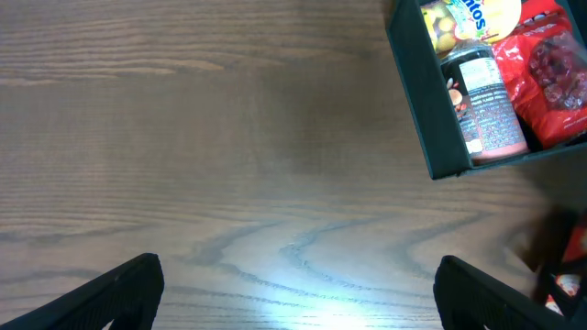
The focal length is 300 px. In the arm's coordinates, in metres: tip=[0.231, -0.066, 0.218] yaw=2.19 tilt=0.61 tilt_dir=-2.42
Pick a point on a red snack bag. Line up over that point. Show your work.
Red snack bag: pixel (541, 58)
Where the gripper would land: (309, 229)
Error right in the picture ≈ 0.219 m
Error up in the picture ≈ 0.163 m
Picture right, in the arm's axes = (cos(yaw), sin(yaw)) = (cos(2.19), sin(2.19)) = (-0.580, 0.814)
Picture up, in the arm's axes = (-sin(yaw), cos(yaw)) = (-0.814, -0.580)
Move = error right * picture right + error up * picture up = 0.219 * (-0.580, 0.814) + 0.163 * (-0.814, -0.580) = (-0.260, 0.084) m
New position = tip + move = (0.231, -0.066) + (-0.260, 0.084) = (-0.029, 0.018) m
Distance to move = sqrt((-0.260)^2 + 0.084^2) = 0.273 m
Lined up to begin with (within 0.02 m)? 0.273 >= 0.02, so no
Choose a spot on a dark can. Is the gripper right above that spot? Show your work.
Dark can: pixel (483, 109)
Where the gripper would land: (309, 229)
Error right in the picture ≈ 0.148 m
Error up in the picture ≈ 0.104 m
Picture right, in the arm's axes = (cos(yaw), sin(yaw)) = (cos(2.19), sin(2.19)) = (-0.580, 0.814)
Picture up, in the arm's axes = (-sin(yaw), cos(yaw)) = (-0.814, -0.580)
Move = error right * picture right + error up * picture up = 0.148 * (-0.580, 0.814) + 0.104 * (-0.814, -0.580) = (-0.170, 0.060) m
New position = tip + move = (0.231, -0.066) + (-0.170, 0.060) = (0.061, -0.006) m
Distance to move = sqrt((-0.170)^2 + 0.060^2) = 0.180 m
Lined up (within 0.02 m)? 0.180 >= 0.02, so no
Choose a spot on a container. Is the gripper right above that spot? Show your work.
Container: pixel (449, 161)
Where the gripper would land: (309, 229)
Error right in the picture ≈ 0.129 m
Error up in the picture ≈ 0.064 m
Picture right, in the arm's axes = (cos(yaw), sin(yaw)) = (cos(2.19), sin(2.19)) = (-0.580, 0.814)
Picture up, in the arm's axes = (-sin(yaw), cos(yaw)) = (-0.814, -0.580)
Move = error right * picture right + error up * picture up = 0.129 * (-0.580, 0.814) + 0.064 * (-0.814, -0.580) = (-0.127, 0.068) m
New position = tip + move = (0.231, -0.066) + (-0.127, 0.068) = (0.104, 0.002) m
Distance to move = sqrt((-0.127)^2 + 0.068^2) = 0.144 m
Lined up (within 0.02 m)? 0.144 >= 0.02, so no
